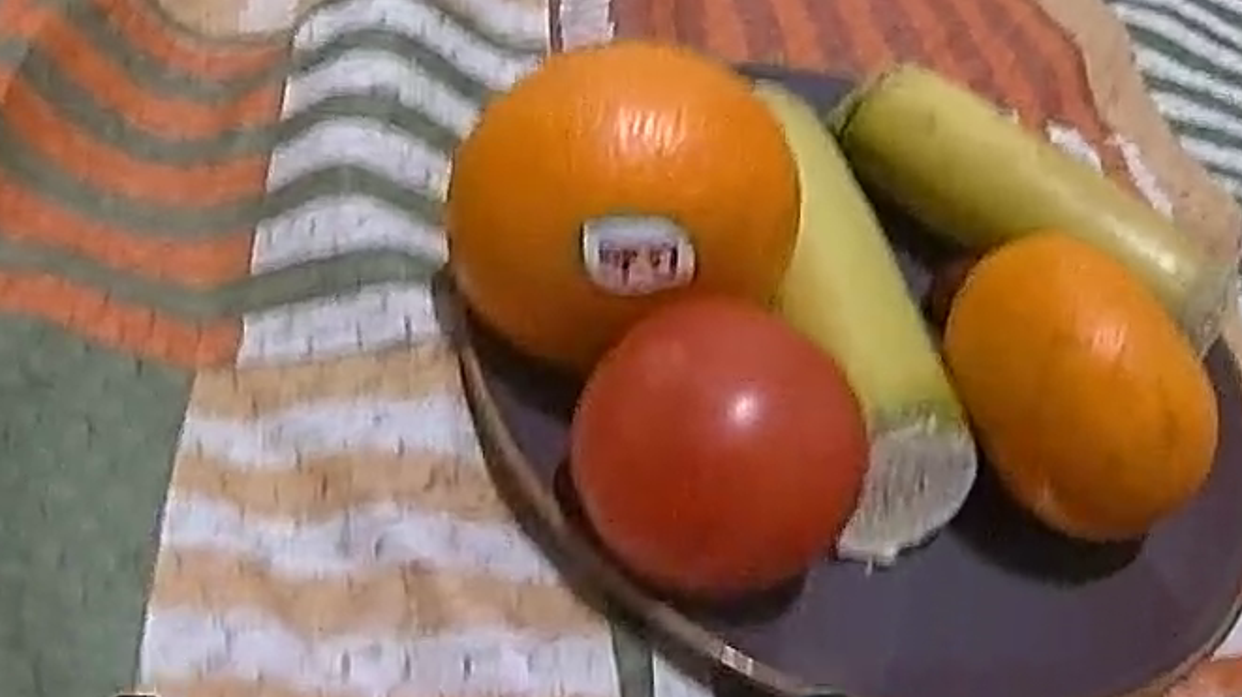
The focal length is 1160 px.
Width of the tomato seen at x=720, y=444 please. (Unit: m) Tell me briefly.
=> Approximately 0.047 m.
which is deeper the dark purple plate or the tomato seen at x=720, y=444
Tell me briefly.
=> The dark purple plate.
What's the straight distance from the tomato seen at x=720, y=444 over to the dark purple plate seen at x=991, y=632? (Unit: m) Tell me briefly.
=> Best guess: 0.081 m.
